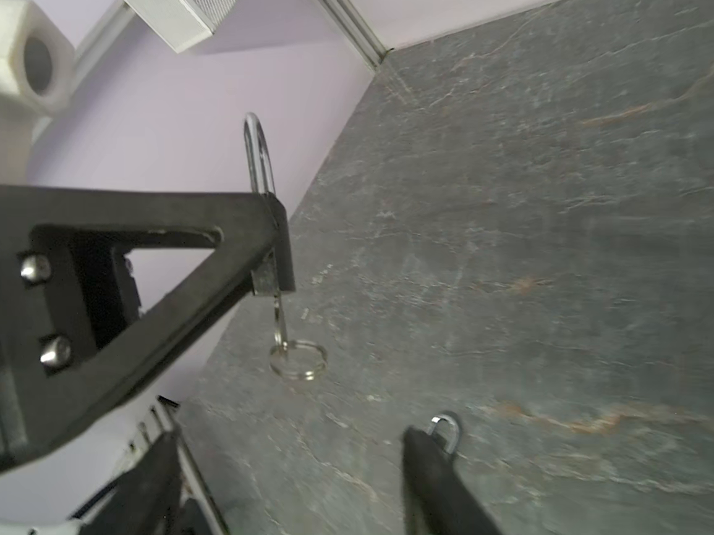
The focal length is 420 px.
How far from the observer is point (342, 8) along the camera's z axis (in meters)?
0.742

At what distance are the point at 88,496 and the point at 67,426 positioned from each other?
0.744 metres

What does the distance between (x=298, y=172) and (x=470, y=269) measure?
1.426 feet

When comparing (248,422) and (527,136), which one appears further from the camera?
(248,422)

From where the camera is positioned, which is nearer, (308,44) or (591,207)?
(591,207)

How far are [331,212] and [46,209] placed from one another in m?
0.541

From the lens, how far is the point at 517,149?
46.9 cm

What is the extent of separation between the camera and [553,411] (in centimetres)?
33.6

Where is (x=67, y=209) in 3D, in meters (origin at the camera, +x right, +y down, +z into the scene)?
(-0.077, -0.014, 0.100)

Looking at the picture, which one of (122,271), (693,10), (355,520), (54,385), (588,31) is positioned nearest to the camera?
(54,385)

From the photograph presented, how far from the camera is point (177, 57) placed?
1.946ft

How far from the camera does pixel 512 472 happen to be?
33.4 centimetres

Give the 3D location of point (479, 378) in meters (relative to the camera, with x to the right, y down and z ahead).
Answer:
(0.098, 0.083, 0.379)

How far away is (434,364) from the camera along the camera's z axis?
409 millimetres

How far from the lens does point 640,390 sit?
312 millimetres

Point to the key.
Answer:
(280, 319)

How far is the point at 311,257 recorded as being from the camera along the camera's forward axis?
0.612 m

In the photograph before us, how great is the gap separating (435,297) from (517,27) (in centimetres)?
37.5
